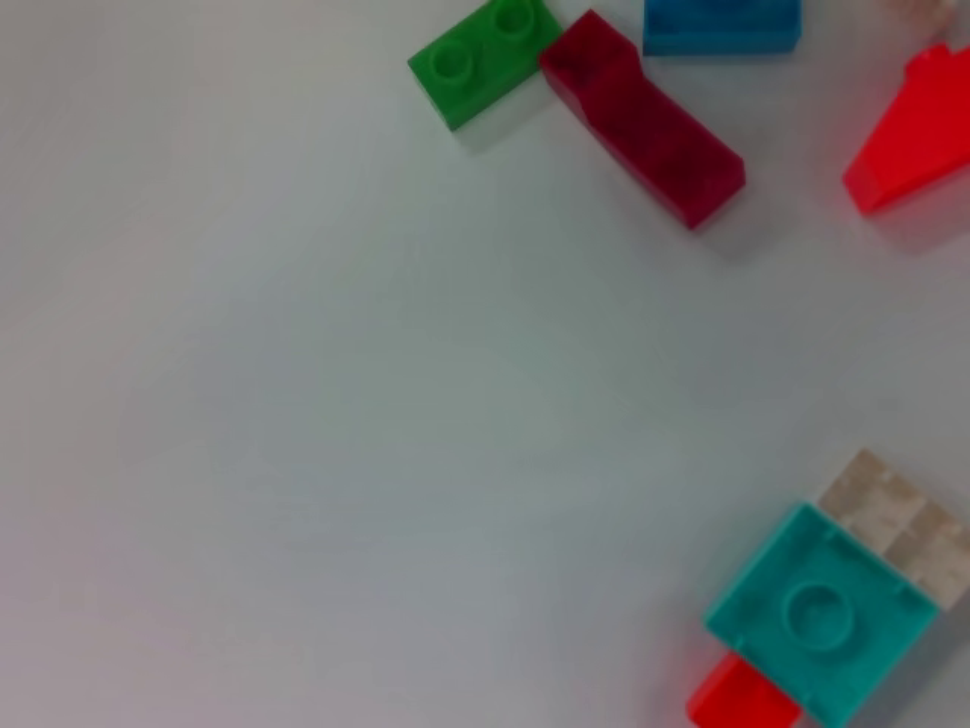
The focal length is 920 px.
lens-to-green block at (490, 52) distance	20.1 centimeters.
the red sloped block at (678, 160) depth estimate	19.2 centimeters.
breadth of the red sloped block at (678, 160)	1.6 centimeters.
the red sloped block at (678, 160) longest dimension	5.0 centimeters.
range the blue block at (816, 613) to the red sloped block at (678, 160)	9.5 centimeters.
